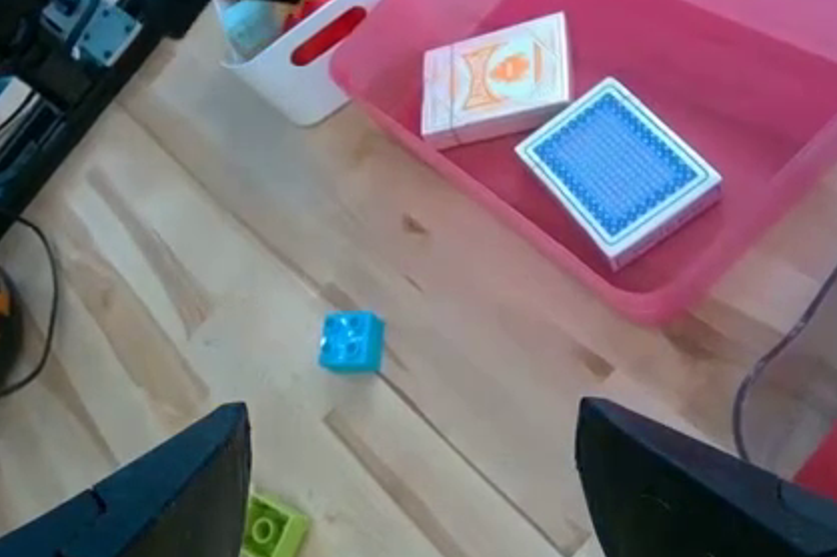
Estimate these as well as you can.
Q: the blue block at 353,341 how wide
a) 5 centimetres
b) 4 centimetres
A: b
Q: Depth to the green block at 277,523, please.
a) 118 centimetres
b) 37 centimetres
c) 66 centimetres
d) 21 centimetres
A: b
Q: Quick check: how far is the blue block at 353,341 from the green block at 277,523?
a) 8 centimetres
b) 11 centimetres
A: b
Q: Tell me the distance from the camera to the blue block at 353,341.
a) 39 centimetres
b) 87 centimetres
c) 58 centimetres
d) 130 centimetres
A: a
